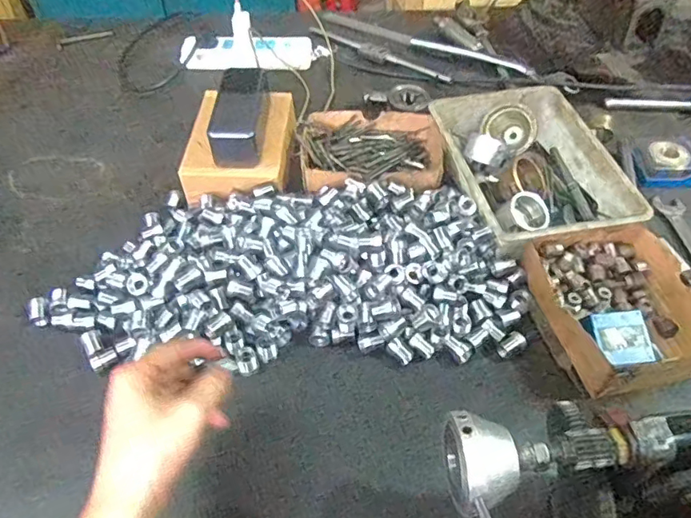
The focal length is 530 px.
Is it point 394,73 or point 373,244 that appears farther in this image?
point 394,73

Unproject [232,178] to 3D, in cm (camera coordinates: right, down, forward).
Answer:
(-13.4, -9.5, 62.4)

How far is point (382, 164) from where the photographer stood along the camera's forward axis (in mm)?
667

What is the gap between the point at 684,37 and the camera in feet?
3.00

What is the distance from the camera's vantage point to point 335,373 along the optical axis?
51.2 centimetres

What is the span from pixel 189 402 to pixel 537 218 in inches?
16.53

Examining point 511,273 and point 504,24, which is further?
point 504,24

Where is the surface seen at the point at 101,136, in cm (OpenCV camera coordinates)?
(-34.2, -17.2, 73.9)

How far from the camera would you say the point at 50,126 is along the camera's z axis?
29.59 inches

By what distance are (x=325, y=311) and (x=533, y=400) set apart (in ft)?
0.69

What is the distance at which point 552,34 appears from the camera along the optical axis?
0.91 m

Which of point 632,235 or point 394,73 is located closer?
point 632,235

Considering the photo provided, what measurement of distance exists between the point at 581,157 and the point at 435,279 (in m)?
0.27

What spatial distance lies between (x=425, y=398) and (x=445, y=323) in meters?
0.08

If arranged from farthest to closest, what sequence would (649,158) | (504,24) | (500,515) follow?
(504,24), (649,158), (500,515)

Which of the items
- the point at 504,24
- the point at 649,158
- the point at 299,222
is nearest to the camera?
the point at 299,222

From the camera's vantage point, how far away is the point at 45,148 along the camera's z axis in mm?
725

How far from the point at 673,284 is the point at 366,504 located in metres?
0.37

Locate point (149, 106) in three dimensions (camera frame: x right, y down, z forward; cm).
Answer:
(-28.6, -22.3, 77.3)

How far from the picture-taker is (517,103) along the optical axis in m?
0.69

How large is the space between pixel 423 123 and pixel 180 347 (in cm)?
45.4

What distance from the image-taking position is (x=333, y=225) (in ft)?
1.76

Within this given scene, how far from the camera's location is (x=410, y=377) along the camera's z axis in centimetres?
50.1
